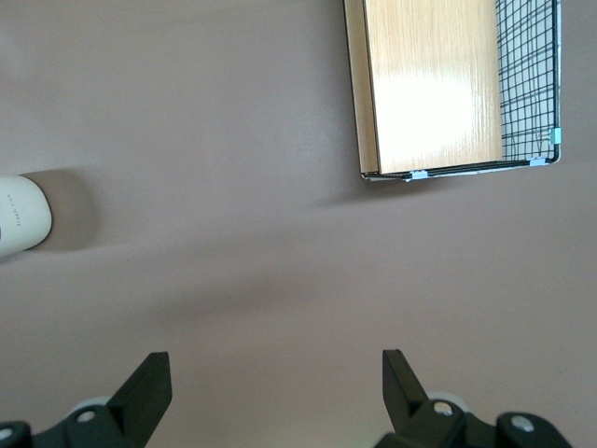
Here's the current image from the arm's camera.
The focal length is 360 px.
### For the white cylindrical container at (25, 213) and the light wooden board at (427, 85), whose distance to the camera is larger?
white cylindrical container

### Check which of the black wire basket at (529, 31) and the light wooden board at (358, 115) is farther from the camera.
light wooden board

